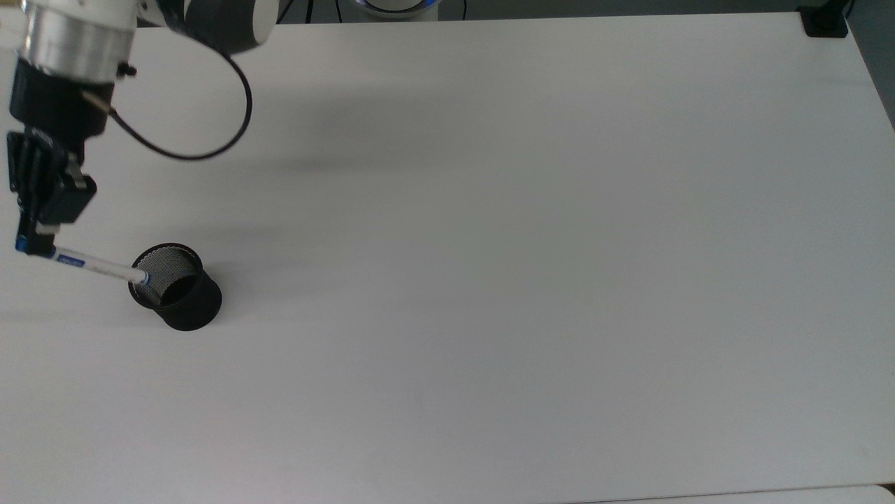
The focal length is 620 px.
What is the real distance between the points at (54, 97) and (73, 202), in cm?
9.0
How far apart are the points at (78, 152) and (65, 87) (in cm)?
5.7
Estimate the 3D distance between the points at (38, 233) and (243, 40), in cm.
25.8
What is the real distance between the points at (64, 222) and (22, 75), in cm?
13.0
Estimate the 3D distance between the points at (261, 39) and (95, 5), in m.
0.15
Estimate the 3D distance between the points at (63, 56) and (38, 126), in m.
0.07
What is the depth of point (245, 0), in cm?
56.9
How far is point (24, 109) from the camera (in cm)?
51.9
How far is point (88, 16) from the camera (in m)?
0.50
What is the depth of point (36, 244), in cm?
57.1
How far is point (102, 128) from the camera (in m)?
0.56
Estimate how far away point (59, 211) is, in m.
0.55
